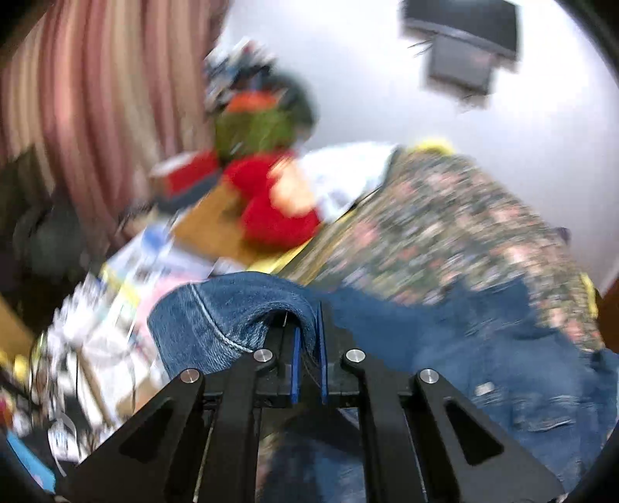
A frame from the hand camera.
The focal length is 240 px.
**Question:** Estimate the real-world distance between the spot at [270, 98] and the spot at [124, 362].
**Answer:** I'd say 1512 mm.

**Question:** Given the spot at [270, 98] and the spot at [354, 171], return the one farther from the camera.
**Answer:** It would be the spot at [270, 98].

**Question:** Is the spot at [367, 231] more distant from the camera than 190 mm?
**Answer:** yes

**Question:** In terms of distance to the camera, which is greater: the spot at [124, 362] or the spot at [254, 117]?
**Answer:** The spot at [254, 117], by depth.

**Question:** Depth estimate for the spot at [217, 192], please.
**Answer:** Looks like 660 mm.

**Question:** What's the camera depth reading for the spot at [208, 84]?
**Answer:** 1267 mm.

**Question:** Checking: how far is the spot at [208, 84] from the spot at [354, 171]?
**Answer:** Roughly 1407 mm.

